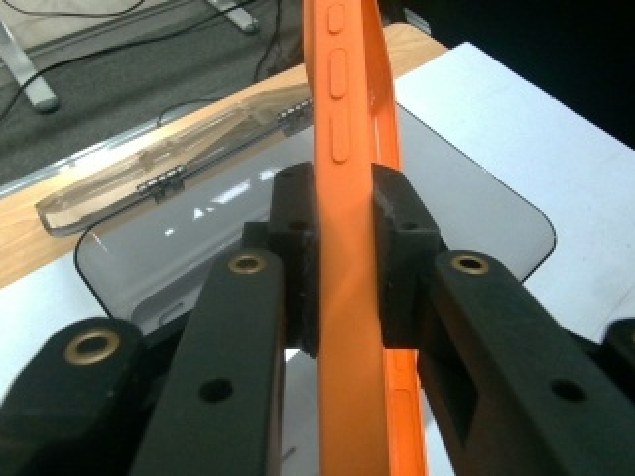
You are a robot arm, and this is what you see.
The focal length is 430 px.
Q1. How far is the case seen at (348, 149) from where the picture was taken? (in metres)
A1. Around 0.100 m.

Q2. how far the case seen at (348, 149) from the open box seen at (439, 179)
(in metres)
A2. 0.226 m or so.

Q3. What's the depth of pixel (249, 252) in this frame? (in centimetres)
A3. Pixel (249, 252) sits about 8.3 cm away.

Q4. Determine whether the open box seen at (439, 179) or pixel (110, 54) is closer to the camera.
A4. the open box seen at (439, 179)

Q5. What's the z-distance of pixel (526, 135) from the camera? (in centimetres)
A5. The depth is 45.0 cm.

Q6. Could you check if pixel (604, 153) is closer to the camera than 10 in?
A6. no

